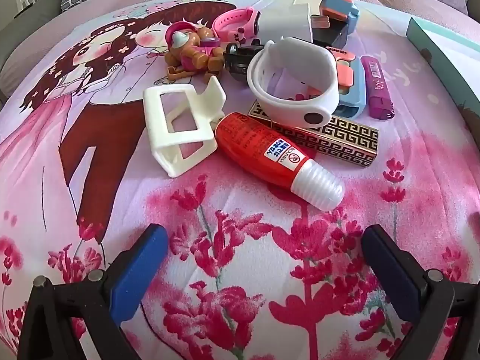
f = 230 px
- If the image were flipped so that up becomes down, which side of the purple lighter would the brown toy dog be on, right or left?
= left
- Which of the white ribbed cap at pixel [315, 184] or the purple lighter survives longer if the picture is cropped downward from its top?
= the white ribbed cap
- If you tore the picture into two strips with a vertical tear separating the brown toy dog from the purple lighter, which strip would the brown toy dog be on, the left or right strip?
= left
- If an object sitting exactly at the photo's centre swapped places with the white ribbed cap at pixel [315, 184], which way would that object move, right or left?
= right
- In pixel coordinates where y counts downward from the top row, which of the brown toy dog or the white ribbed cap at pixel [315, 184] has the larger y value?
= the white ribbed cap
- A time-of-flight sensor at the camera times light round trips. Which gives the longer round trip: the brown toy dog or the white ribbed cap at pixel [315, 184]?
= the brown toy dog
